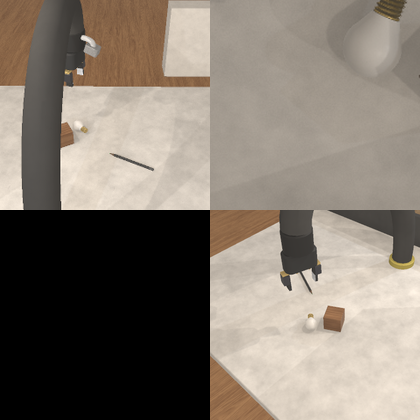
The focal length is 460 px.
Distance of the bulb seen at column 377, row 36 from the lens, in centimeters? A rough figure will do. Approximately 26 centimeters.
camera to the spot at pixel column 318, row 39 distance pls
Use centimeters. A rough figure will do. Approximately 29 centimeters.
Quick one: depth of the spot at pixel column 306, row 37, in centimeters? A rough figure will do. Approximately 29 centimeters.
